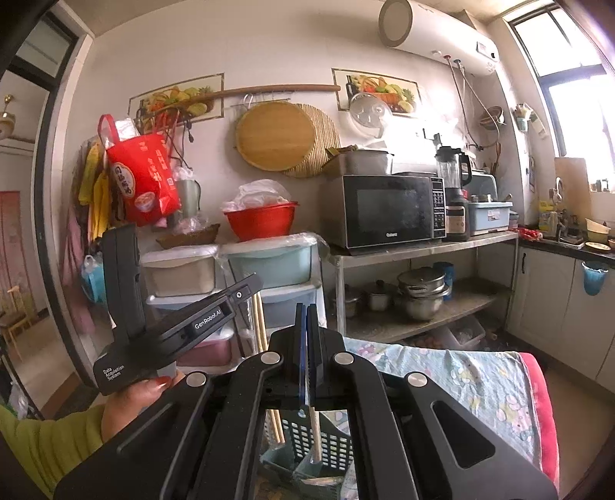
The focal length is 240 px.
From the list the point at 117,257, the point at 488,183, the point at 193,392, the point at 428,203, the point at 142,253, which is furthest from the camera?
the point at 488,183

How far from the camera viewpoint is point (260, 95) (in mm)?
976

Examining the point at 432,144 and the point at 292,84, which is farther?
the point at 432,144

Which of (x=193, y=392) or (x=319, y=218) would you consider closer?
(x=193, y=392)

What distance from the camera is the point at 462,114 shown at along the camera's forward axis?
1.160 m

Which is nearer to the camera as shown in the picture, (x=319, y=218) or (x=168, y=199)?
(x=168, y=199)

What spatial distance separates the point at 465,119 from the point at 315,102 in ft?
3.489

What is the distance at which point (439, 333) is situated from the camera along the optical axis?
0.985 m

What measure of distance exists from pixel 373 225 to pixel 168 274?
755 millimetres

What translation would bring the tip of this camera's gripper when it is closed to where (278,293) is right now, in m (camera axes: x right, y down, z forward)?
(-0.094, 0.100, 0.665)

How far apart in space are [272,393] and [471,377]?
552mm

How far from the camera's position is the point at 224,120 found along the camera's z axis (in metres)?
0.972

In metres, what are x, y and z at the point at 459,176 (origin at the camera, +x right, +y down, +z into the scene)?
(0.702, -0.349, 0.869)

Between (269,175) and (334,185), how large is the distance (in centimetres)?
36.5

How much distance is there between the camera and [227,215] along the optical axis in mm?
823

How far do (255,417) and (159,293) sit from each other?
91.6 cm

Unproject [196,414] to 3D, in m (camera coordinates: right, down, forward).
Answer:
(-0.032, 0.047, 0.052)

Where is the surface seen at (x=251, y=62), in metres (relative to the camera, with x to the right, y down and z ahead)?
(-0.289, -1.013, 0.933)

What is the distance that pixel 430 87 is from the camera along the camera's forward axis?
3.631 feet

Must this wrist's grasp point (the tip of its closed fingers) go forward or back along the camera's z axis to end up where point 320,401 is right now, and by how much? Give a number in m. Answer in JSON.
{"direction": "back", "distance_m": 0.061}

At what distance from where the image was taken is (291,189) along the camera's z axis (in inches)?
42.70

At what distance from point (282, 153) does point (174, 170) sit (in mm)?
511

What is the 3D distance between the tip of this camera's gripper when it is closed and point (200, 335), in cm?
7.2

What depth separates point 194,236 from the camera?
0.784m

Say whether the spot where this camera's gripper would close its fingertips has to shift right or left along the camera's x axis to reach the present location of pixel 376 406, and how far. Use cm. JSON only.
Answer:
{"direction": "right", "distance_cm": 1.9}

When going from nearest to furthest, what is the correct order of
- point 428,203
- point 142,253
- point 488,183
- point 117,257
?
point 117,257, point 428,203, point 142,253, point 488,183

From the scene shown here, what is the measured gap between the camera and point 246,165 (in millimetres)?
1029
